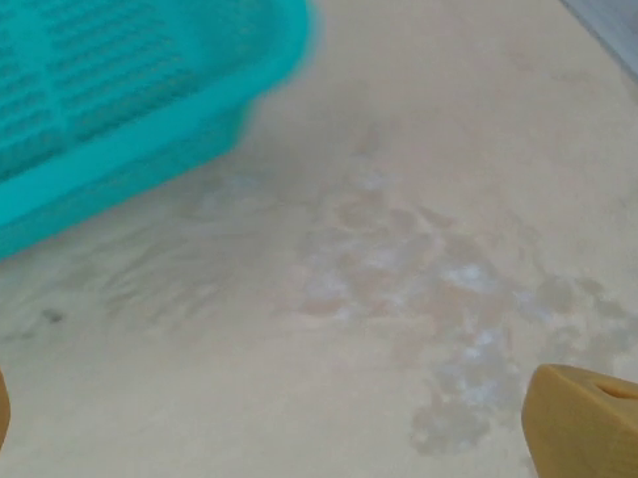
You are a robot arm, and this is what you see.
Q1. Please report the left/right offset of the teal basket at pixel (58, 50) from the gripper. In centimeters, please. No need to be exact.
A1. left 14 cm

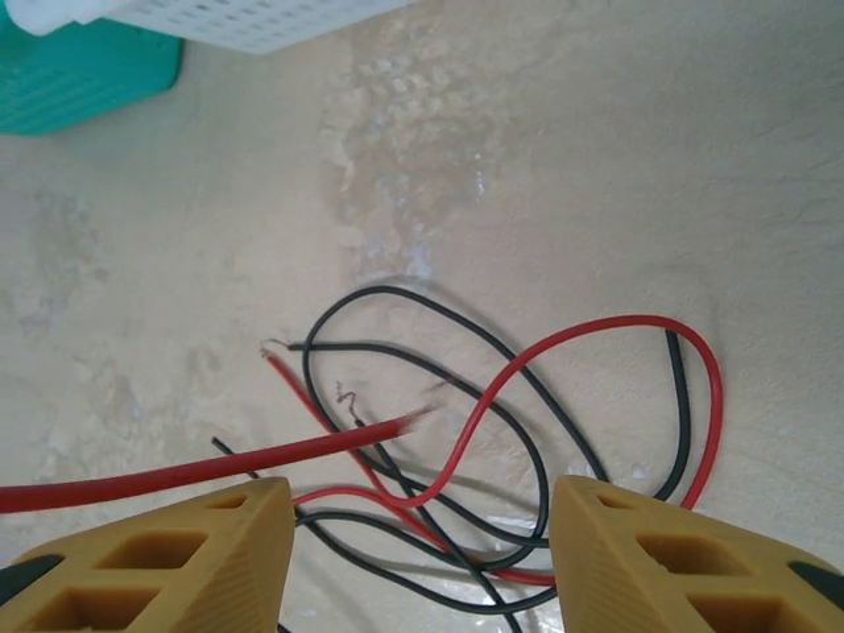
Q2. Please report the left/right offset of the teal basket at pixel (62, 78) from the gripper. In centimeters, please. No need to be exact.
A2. left 20 cm

